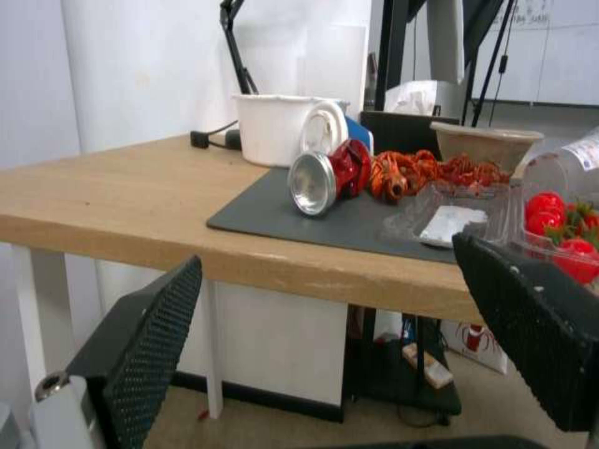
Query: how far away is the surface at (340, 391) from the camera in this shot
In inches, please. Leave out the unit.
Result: 40.1
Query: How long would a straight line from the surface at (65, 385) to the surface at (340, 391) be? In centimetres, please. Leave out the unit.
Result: 104.4
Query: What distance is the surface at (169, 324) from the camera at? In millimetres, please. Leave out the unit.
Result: 92
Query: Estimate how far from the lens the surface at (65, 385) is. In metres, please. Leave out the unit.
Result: 0.064
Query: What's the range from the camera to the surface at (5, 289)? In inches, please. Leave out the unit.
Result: 29.5
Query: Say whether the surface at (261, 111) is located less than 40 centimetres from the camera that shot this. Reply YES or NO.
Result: NO.
